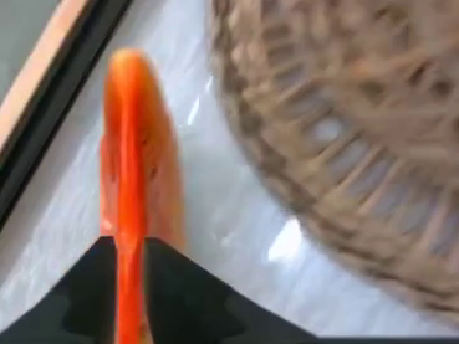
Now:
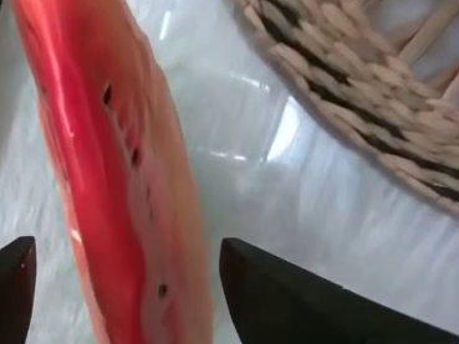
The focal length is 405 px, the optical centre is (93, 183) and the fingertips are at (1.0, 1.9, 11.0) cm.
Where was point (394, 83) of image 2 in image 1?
[337, 204]
